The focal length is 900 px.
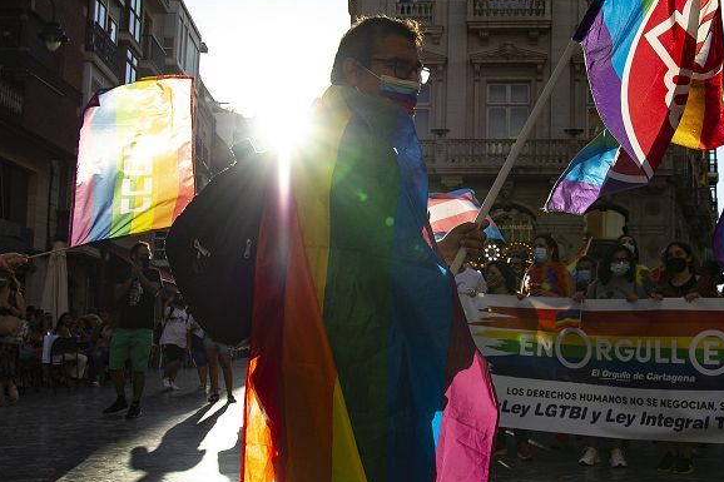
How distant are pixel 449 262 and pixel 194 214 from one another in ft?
2.39

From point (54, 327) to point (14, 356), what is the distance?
3.69m

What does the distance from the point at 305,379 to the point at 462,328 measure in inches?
17.2

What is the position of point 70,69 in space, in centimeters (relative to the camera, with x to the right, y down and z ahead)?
(-955, -565, 3131)

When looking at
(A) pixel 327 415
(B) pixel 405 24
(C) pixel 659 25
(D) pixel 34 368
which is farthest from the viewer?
(D) pixel 34 368

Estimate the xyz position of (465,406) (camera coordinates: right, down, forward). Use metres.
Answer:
(0.27, 0.43, 2.29)

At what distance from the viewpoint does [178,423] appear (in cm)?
1058

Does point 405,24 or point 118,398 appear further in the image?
point 118,398

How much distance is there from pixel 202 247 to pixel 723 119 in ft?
13.3

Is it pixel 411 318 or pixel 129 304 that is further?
pixel 129 304

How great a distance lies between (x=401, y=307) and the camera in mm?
2154

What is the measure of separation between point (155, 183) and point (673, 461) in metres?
4.79

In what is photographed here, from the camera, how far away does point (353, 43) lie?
248 cm

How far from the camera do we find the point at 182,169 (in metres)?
5.55

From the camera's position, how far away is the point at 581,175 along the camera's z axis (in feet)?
21.9

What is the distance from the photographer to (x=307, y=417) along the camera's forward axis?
2.12 metres

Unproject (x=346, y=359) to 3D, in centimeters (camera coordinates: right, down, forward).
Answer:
(-3, 28, 210)

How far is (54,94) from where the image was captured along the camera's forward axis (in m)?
29.4

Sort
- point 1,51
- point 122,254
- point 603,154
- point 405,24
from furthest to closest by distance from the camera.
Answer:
1. point 1,51
2. point 122,254
3. point 603,154
4. point 405,24

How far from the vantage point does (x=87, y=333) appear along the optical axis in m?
18.7

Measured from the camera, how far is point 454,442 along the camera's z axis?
7.40 ft

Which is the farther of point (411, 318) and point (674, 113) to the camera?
point (674, 113)

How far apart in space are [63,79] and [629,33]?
27.9 m
